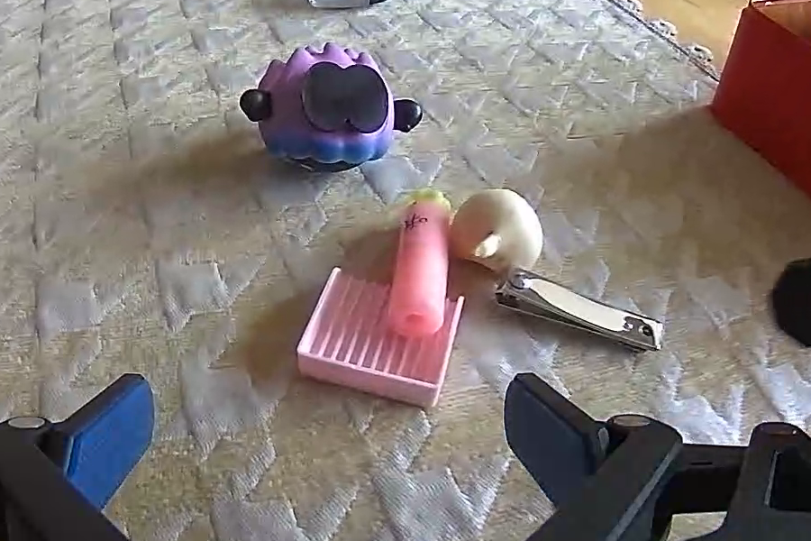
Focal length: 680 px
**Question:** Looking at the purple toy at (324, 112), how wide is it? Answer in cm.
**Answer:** ~5.1 centimeters

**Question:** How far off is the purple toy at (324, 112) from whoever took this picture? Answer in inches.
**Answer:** ~9.1 inches

